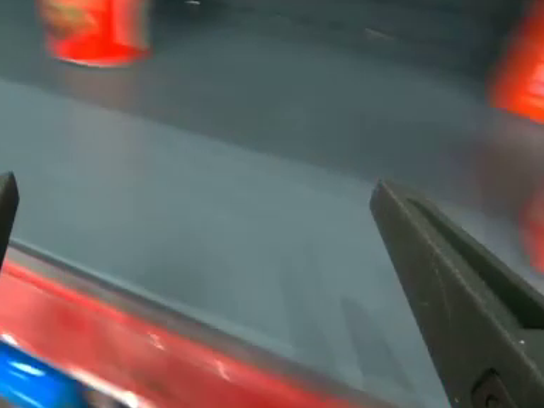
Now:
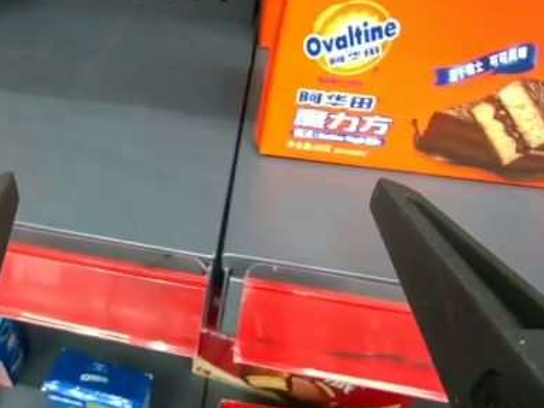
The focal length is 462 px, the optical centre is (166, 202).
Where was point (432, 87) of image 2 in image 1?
out of view
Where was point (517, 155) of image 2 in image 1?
out of view
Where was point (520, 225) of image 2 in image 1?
out of view
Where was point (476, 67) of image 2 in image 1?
out of view
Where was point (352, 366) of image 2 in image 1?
out of view
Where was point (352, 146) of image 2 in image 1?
out of view
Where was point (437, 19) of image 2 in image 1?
out of view
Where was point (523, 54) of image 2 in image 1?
out of view
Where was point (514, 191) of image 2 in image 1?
out of view
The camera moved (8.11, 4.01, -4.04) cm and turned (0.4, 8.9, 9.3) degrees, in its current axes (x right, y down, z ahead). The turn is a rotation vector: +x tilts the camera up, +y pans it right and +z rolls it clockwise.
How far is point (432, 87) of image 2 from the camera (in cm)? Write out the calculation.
Match in image 1: out of view, so can't triangulate
Depth: about 22.3 cm
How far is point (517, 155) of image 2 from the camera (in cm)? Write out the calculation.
Match in image 1: out of view, so can't triangulate
Depth: about 23.7 cm
